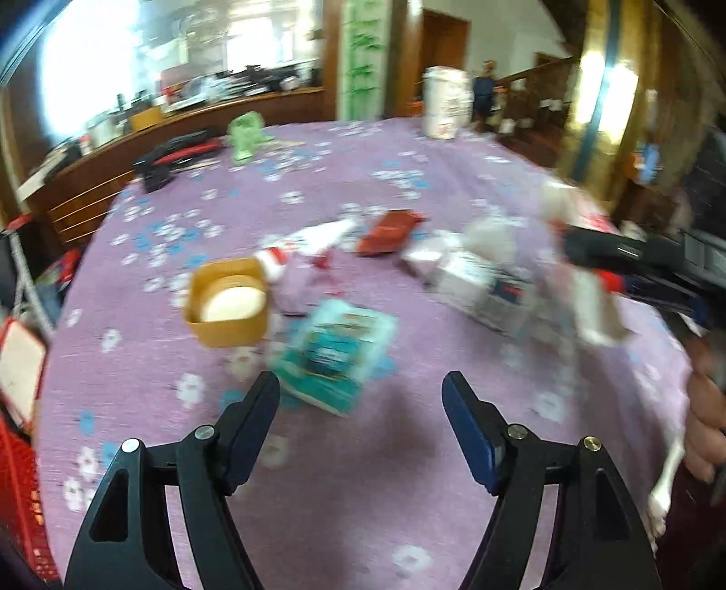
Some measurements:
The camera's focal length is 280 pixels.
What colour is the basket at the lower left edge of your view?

The basket at the lower left edge is red.

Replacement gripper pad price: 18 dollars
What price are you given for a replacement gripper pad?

The replacement gripper pad is priced at 18 dollars.

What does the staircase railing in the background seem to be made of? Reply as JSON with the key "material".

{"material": "wood"}

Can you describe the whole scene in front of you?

I'm looking over a table with a flowery covering, with small packets, a tape-like roll and other odds and ends scattered on it. My two dark gripper fingers are in the foreground, and another dark device is held by a hand at the right. Behind the table there are a cluttered counter by bright windows and a staircase.

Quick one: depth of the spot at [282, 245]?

~8.6 inches

